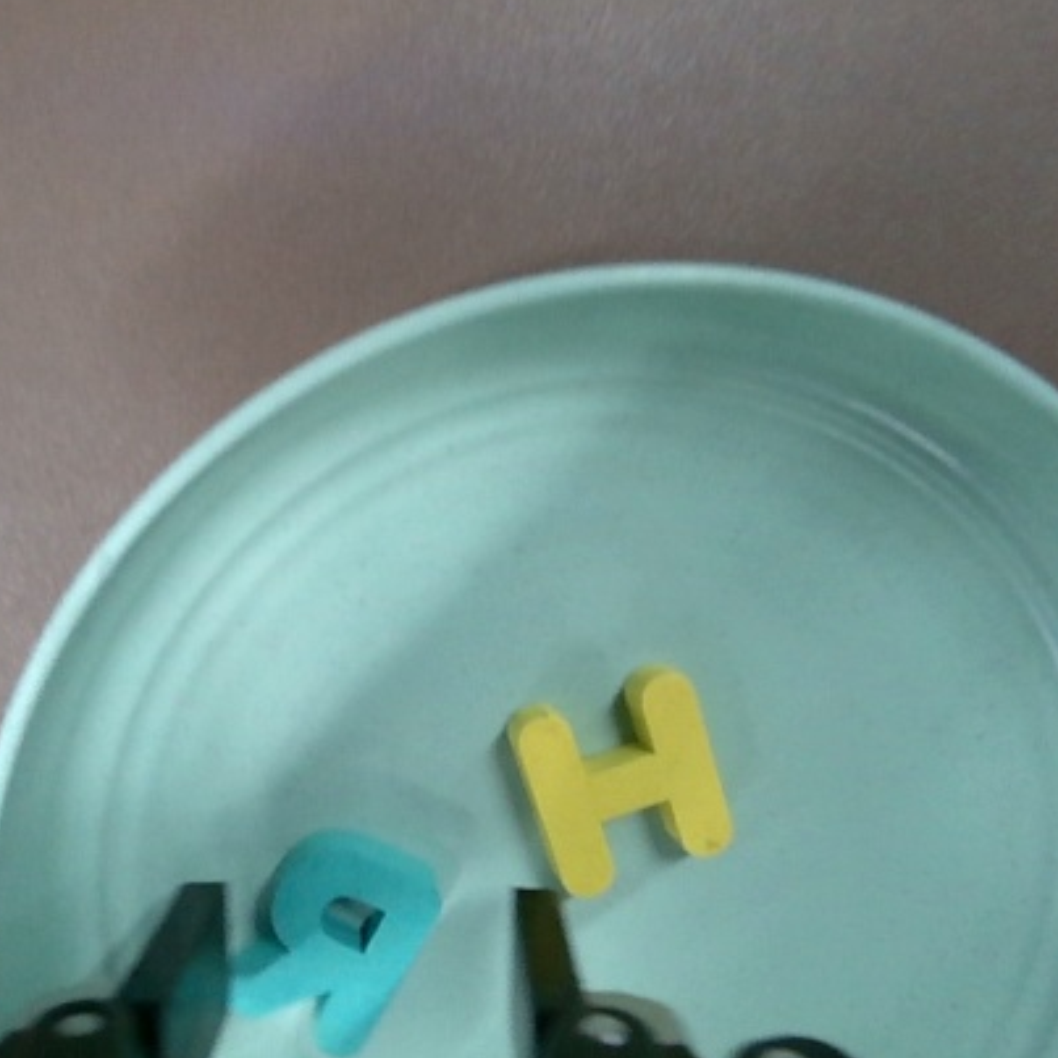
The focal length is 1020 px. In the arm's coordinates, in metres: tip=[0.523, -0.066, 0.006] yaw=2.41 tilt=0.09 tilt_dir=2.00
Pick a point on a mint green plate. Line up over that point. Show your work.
Mint green plate: pixel (946, 471)
Where the gripper would land: (366, 968)
Error right in the image ≈ 0.093 m
Error up in the image ≈ 0.079 m
Image right, in the arm's axes = (cos(yaw), sin(yaw)) = (cos(2.41), sin(2.41)) = (-0.744, 0.668)
Image up, in the arm's axes = (-sin(yaw), cos(yaw)) = (-0.668, -0.744)
Move = error right × image right + error up × image up = 0.093 × (-0.744, 0.668) + 0.079 × (-0.668, -0.744) = (-0.122, 0.003) m
New position = tip + move = (0.523, -0.066) + (-0.122, 0.003) = (0.401, -0.063) m
Distance to move = √((-0.122)² + 0.003²) = 0.122 m
Lined up to begin with (within 0.02 m)? 0.122 ≥ 0.02, so no
